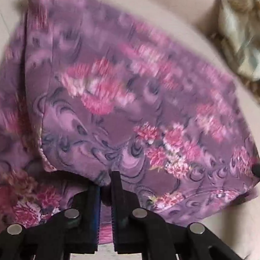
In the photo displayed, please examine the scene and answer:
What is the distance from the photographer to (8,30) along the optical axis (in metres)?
0.148

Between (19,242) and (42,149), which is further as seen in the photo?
(42,149)

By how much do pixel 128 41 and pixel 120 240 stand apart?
25.7 cm

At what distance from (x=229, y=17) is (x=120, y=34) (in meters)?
0.432

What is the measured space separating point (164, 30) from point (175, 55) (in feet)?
0.261

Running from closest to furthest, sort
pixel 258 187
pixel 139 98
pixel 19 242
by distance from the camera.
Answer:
pixel 19 242 < pixel 139 98 < pixel 258 187

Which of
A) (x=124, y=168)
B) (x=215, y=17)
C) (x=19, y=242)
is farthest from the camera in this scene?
(x=215, y=17)

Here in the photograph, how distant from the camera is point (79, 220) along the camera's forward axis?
0.070 m

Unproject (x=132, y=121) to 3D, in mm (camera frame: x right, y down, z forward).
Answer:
(3, -9, 198)

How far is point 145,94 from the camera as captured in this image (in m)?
0.227

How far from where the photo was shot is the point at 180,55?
327 mm

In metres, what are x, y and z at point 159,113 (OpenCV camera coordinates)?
(0.036, -0.021, 0.227)

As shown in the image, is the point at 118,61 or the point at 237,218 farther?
the point at 237,218

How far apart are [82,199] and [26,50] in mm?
151

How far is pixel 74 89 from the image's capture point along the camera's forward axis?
0.170 meters

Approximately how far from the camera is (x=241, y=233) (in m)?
0.292

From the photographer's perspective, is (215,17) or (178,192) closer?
(178,192)

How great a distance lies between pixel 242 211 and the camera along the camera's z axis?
0.311 m

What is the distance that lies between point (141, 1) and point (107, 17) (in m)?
0.185

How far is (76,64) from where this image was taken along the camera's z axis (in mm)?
182

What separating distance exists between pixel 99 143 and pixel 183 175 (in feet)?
0.339

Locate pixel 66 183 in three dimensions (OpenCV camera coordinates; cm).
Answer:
(-5.0, 4.3, 13.9)

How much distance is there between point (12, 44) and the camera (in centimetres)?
14.7
